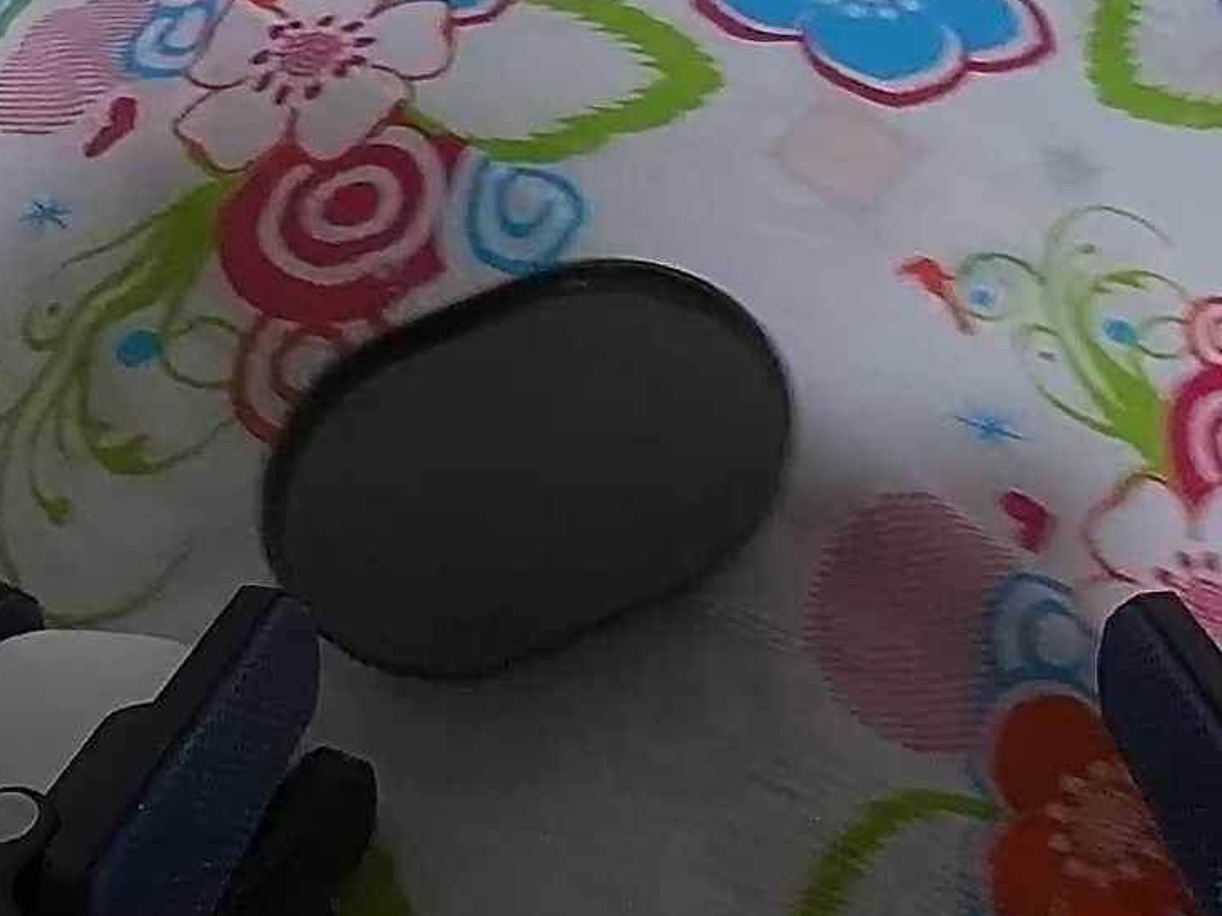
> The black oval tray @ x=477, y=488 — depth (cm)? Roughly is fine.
Approximately 13 centimetres.
